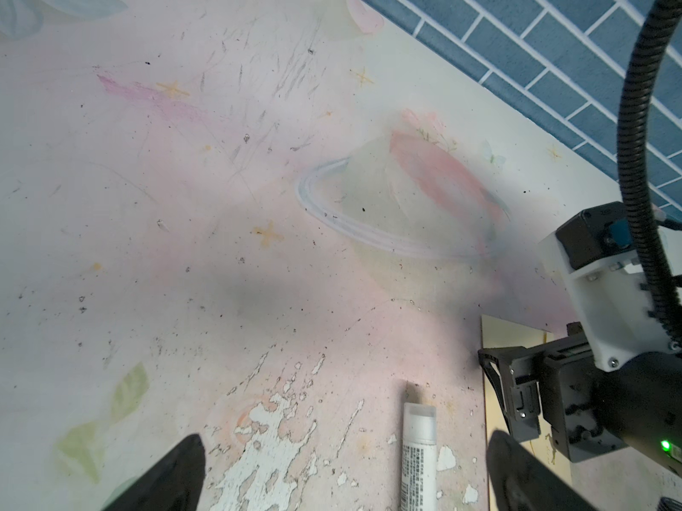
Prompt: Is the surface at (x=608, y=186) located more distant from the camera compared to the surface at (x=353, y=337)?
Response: yep

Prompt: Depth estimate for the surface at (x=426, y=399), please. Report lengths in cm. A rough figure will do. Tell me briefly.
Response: Maybe 24 centimeters.

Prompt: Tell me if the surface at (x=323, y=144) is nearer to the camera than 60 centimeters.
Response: yep

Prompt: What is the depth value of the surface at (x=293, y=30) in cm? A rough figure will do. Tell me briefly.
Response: Maybe 33 centimeters.

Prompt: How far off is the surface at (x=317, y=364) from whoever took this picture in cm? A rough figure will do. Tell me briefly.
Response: Approximately 22 centimeters.

